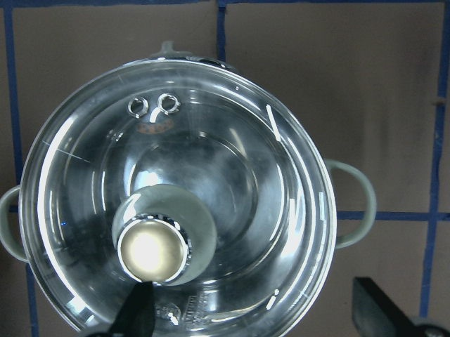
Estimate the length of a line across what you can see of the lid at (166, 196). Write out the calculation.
Actual span ≈ 23.7 cm
Edges: (20, 196), (332, 196)
Span in the image = 332 - 20 = 312 px
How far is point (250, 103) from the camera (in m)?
0.248
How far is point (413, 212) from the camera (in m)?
0.371
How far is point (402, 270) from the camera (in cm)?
38.0
